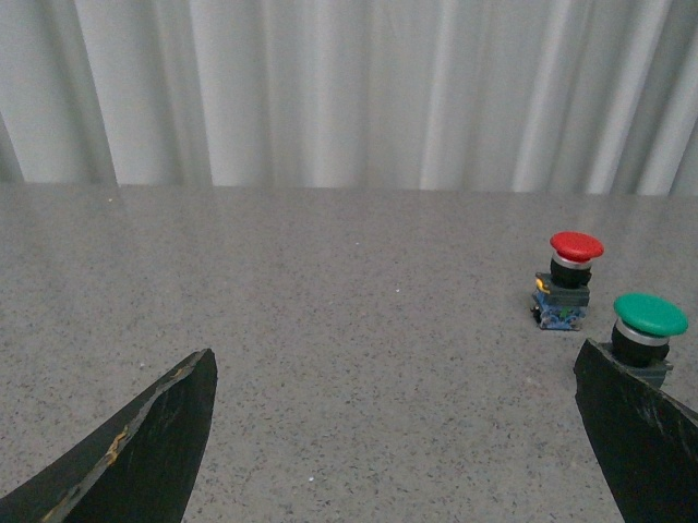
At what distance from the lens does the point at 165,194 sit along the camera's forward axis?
2.090 feet

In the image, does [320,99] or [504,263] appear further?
[320,99]

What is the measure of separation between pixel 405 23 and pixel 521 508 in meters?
0.567

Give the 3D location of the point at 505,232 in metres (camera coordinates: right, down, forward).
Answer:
(0.192, -0.043, 0.532)

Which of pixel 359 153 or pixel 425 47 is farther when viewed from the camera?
pixel 359 153

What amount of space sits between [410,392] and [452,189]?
44.0 centimetres

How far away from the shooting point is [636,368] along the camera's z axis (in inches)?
10.61

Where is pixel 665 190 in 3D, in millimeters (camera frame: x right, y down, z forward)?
(480, -118, 652)

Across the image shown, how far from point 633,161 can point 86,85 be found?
81.9 centimetres

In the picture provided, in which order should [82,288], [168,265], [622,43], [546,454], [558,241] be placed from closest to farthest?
[546,454]
[558,241]
[82,288]
[168,265]
[622,43]

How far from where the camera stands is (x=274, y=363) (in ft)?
1.068

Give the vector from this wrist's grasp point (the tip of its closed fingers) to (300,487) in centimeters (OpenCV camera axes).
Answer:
(-3.5, 10.0, 13.7)

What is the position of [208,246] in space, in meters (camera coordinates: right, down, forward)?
(-0.157, -0.024, 0.489)

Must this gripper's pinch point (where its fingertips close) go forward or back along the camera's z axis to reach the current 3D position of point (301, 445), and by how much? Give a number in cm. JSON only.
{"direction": "forward", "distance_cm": 16.1}

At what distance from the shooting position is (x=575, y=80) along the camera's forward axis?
60.6 centimetres

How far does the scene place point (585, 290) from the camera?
13.59 inches

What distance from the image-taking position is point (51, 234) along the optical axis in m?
0.515

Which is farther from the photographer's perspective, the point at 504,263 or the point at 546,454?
the point at 504,263

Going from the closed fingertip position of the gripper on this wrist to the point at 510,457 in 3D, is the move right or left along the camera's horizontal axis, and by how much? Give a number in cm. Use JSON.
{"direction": "right", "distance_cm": 8.7}

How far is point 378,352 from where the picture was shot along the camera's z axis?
336mm

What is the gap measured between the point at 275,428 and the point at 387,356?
0.336ft

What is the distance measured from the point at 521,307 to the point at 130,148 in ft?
1.936

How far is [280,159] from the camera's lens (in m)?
0.667

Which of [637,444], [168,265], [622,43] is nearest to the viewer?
[637,444]

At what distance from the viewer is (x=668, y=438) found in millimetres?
74

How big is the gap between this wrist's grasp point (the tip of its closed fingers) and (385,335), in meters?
0.257

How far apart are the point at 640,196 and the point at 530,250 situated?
29.8 centimetres
